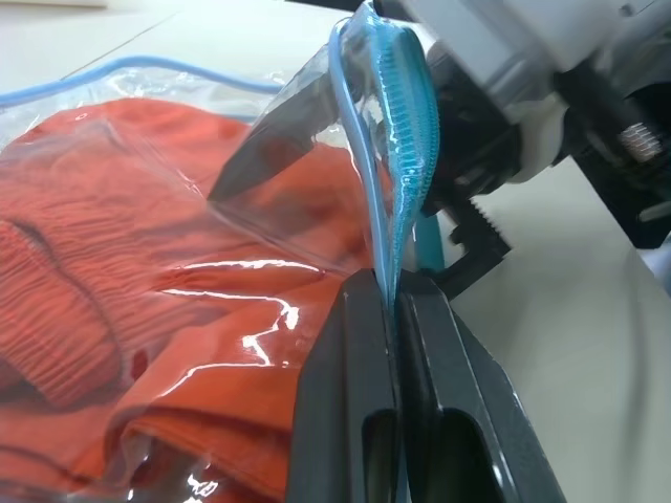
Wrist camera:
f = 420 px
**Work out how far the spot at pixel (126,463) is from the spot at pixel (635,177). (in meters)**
I'd say 0.152 m.

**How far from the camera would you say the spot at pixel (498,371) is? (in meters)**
About 0.063 m.

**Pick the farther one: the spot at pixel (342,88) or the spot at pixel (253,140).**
It's the spot at pixel (253,140).

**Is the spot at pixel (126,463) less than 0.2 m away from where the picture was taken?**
yes

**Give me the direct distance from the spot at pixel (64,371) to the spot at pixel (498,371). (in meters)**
Estimated: 0.112 m.

